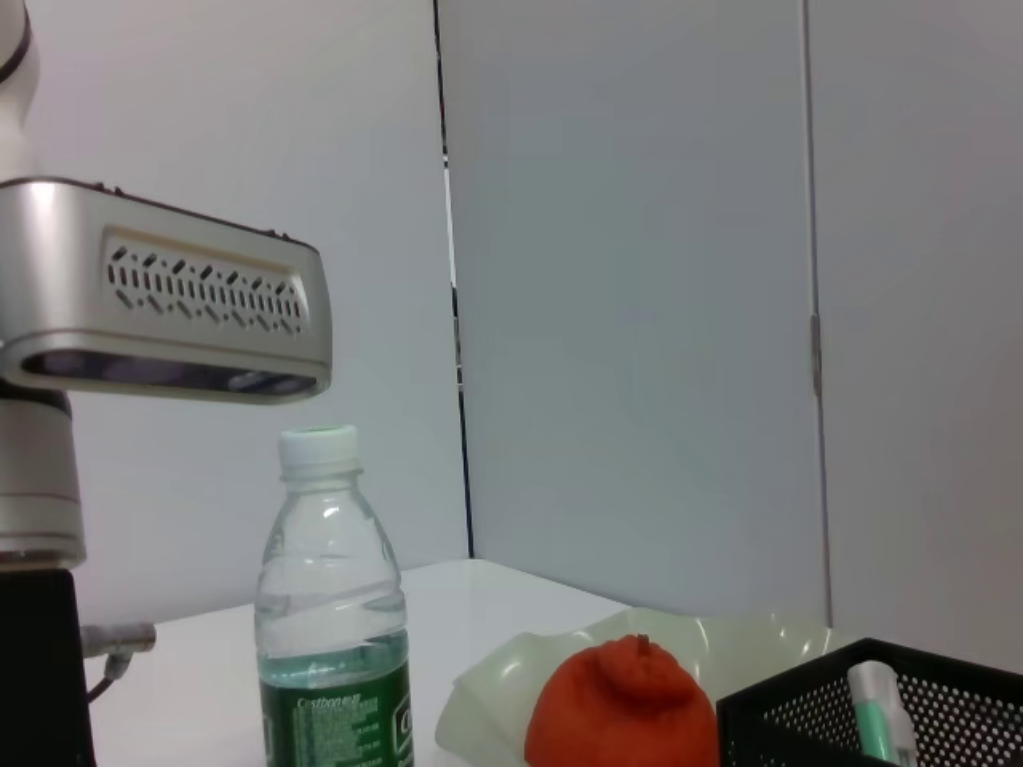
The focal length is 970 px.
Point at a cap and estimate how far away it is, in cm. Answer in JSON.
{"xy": [322, 451], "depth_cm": 37.7}
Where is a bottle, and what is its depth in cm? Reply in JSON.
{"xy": [331, 639], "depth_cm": 37.3}
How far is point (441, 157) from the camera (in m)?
0.882
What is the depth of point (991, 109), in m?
0.480
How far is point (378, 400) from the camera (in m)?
0.859
